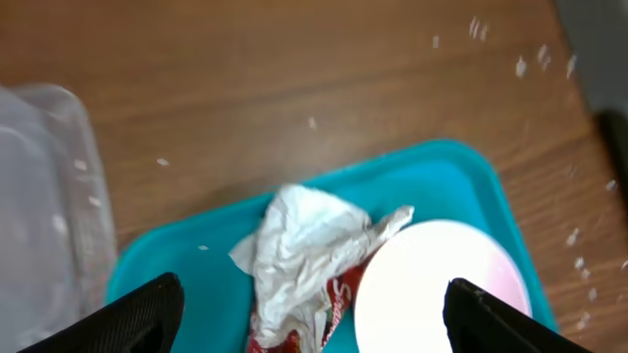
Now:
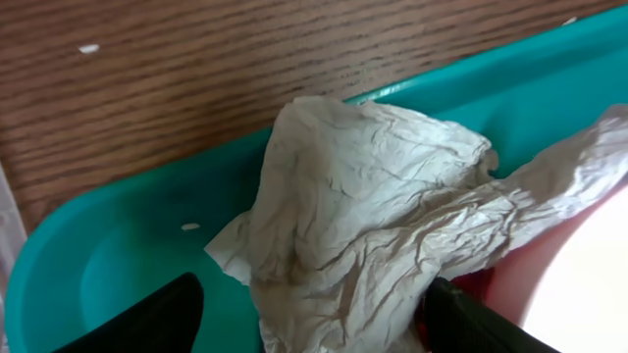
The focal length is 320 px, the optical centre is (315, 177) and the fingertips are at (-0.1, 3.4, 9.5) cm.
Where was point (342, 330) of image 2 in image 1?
[294, 285]
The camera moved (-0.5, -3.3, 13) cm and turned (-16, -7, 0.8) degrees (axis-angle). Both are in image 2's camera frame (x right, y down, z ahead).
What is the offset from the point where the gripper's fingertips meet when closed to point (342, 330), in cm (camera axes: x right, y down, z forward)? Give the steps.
In image 1: (294, 285)
Lens distortion: small
Corrected for the turn = (294, 285) rotated by (16, 7, -0.8) degrees = (334, 192)
Disparity in y = 192 − 330 = -138 px
Pixels from centre = 192 − 177 = 15 px
Depth = (focal length × move down − pixels from centre × move ahead) ÷ disparity = (320 × (-3.3) − 15 × 13) ÷ (-138) = (-1056 − 195) ÷ (-138) = -1251 ÷ (-138) = 9.1 cm
Right of the camera = (x − centre x) × depth ÷ focal length = (342 − 315) × 9.1 ÷ 320 = 0.8 cm
Down from the camera = (y − centre y) × depth ÷ focal length = (330 − 177) × 9.1 ÷ 320 = 4.4 cm
Offset = (right, down, depth) − fingertips = (0.8, 4.4, 9.1) − (-0.1, 3.4, 9.5) = (0.9, 1.0, -0.4) cm
Between the fingers? yes
